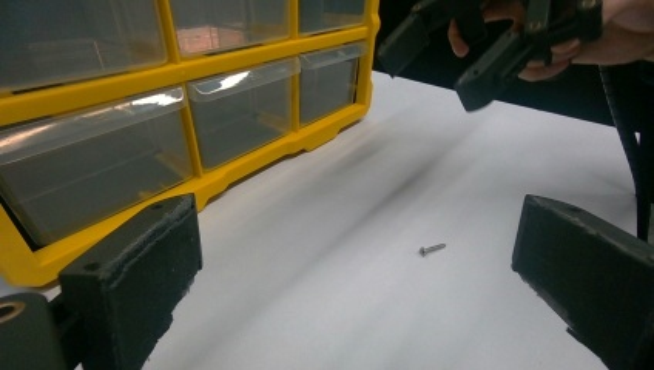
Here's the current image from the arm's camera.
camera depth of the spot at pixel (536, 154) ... 15.6 inches
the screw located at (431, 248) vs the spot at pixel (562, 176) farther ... The spot at pixel (562, 176)
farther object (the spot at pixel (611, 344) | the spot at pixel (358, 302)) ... The spot at pixel (358, 302)
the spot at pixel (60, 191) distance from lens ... 8.3 inches
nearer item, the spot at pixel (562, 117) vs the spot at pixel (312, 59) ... The spot at pixel (312, 59)
